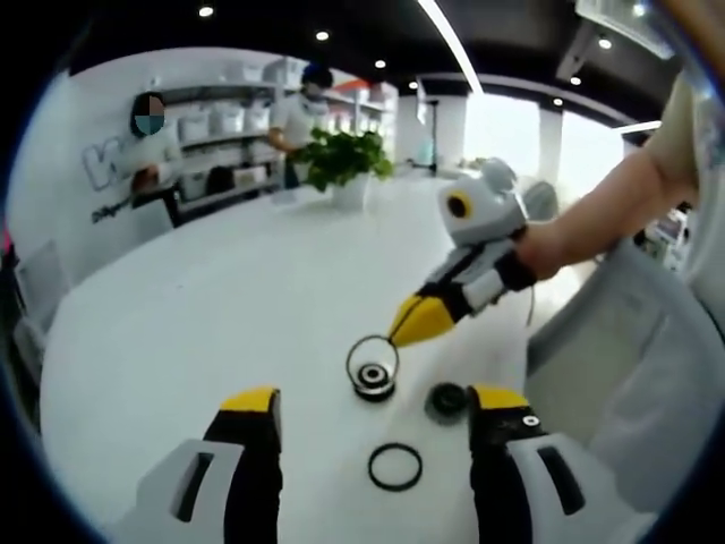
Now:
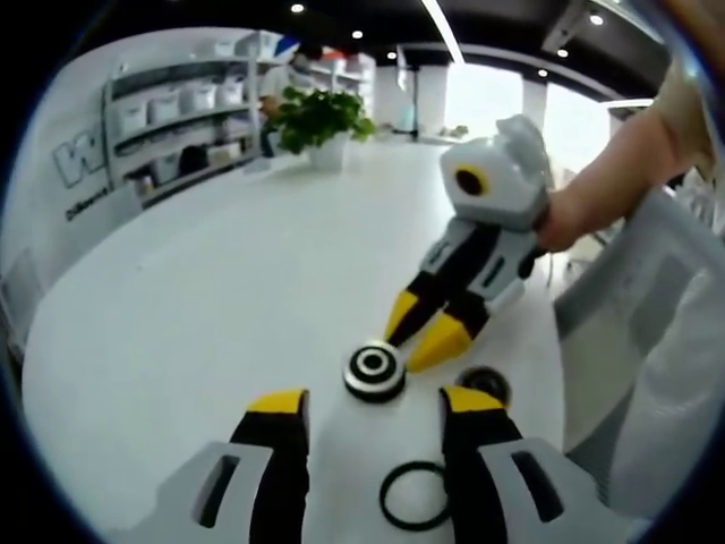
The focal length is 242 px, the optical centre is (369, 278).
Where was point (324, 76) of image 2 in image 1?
[347, 105]
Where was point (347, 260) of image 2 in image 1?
[361, 297]
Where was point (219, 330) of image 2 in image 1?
[259, 345]
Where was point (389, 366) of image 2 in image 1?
[383, 377]
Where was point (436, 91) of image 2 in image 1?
[456, 122]
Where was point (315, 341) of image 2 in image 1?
[333, 358]
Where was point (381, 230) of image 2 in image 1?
[391, 272]
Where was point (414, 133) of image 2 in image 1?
[432, 167]
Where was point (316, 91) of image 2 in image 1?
[340, 131]
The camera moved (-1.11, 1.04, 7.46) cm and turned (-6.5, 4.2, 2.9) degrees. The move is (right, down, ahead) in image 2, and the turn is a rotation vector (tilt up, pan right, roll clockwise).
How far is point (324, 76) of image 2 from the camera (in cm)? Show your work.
In image 1: (347, 105)
Lens distortion: too large to triangulate
Depth by eye ≈ 250.1 cm
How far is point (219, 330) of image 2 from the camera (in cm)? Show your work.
In image 1: (259, 345)
Lens distortion: too large to triangulate
Depth by eye ≈ 19.4 cm
